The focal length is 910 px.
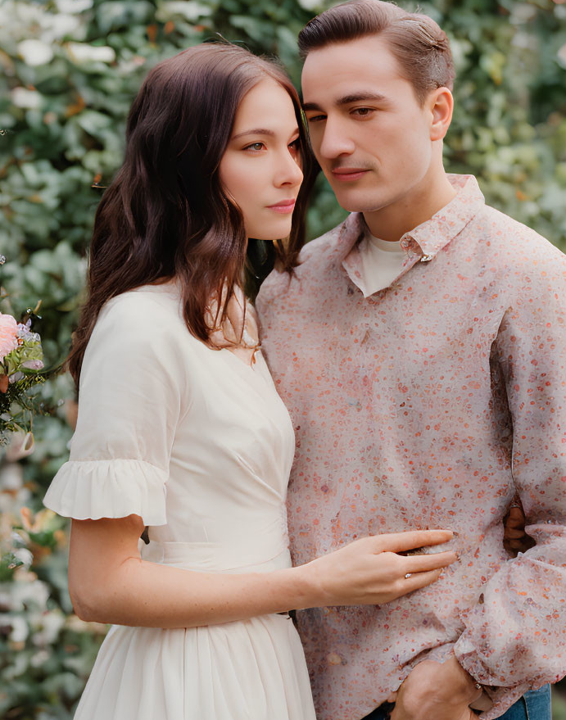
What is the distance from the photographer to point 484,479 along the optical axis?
1.61 meters

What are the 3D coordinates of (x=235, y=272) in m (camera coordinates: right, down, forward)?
(-0.08, -0.16, 1.64)

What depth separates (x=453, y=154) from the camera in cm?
293

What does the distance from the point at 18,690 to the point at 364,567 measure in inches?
63.4

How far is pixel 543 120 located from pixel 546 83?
0.12 m

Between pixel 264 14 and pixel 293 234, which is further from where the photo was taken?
pixel 264 14

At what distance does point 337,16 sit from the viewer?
1680 millimetres

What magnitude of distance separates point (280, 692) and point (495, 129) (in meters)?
2.04

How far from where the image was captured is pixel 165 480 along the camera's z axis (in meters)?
1.49

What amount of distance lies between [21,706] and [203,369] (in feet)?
5.52

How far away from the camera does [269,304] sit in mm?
1898

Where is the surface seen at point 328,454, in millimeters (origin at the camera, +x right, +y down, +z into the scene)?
(87, 178, 1712)

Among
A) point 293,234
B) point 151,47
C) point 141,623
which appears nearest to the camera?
point 141,623

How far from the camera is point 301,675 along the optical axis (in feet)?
5.38

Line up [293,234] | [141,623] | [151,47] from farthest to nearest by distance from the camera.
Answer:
[151,47], [293,234], [141,623]

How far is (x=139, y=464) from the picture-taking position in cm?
145

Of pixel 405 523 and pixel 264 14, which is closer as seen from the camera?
pixel 405 523

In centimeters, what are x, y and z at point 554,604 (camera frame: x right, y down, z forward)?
(45, 41, 149)

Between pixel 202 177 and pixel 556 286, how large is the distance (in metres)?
0.65

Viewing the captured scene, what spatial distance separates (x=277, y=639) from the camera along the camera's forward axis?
63.4 inches

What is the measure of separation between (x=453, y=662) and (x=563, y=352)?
1.83 feet

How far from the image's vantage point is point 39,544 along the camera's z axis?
263 cm

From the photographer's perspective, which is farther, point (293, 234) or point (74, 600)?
point (293, 234)
